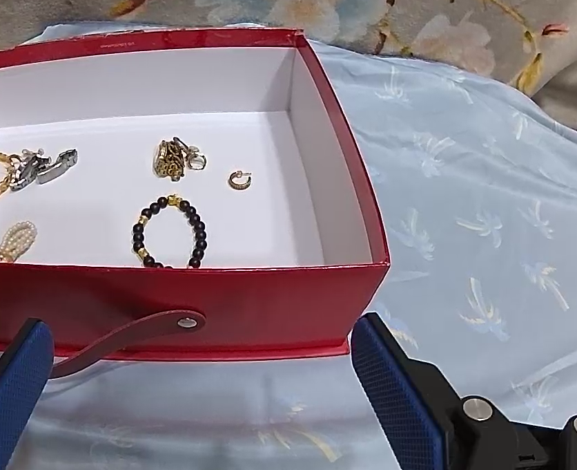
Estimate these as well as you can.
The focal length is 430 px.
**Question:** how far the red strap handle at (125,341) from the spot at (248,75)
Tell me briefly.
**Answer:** Somewhere around 26.4 cm.

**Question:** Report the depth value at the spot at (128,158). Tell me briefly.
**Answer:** Roughly 34.3 cm from the viewpoint.

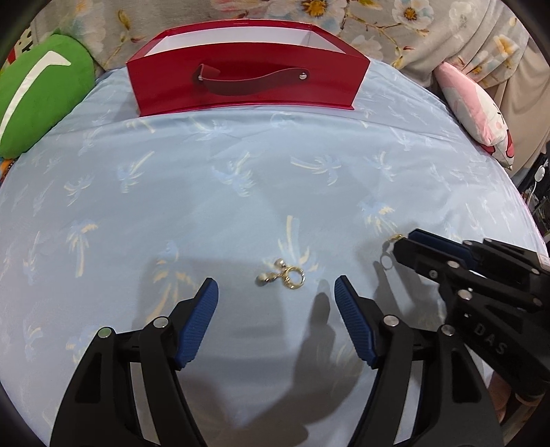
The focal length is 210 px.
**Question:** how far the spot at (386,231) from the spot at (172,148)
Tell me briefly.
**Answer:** Somewhere around 21.6 cm.

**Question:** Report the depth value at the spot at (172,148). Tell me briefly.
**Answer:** Roughly 18.7 cm from the viewpoint.

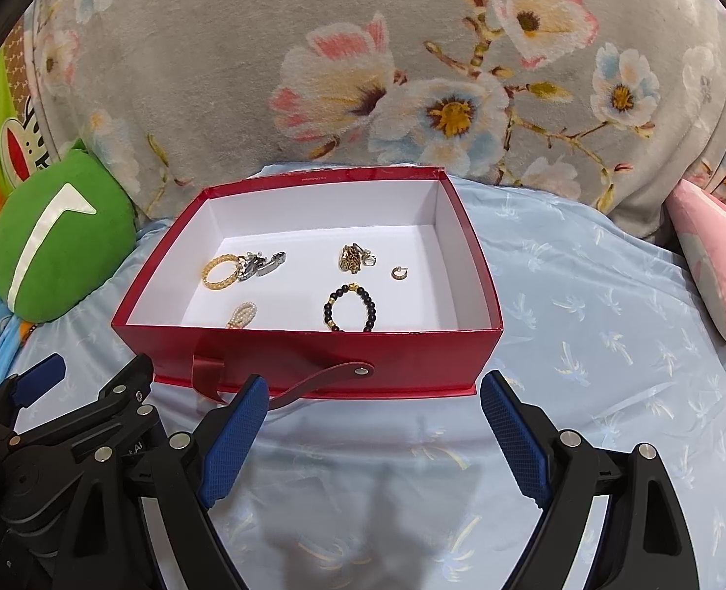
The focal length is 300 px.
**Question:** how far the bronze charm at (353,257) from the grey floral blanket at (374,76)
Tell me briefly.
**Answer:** Somewhere around 25.0 cm.

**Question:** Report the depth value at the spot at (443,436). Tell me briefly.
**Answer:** Roughly 21.9 cm from the viewpoint.

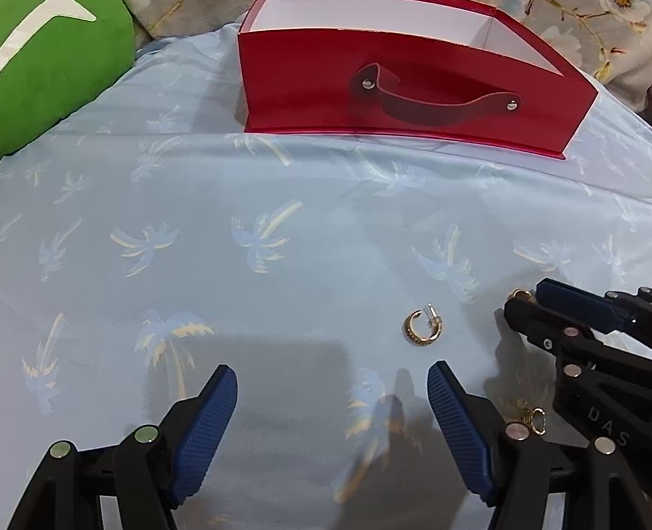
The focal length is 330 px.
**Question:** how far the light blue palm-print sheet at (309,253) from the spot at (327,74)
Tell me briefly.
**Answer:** Somewhere around 14.0 cm.

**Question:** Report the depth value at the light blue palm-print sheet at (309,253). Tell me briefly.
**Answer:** Roughly 17.9 cm from the viewpoint.

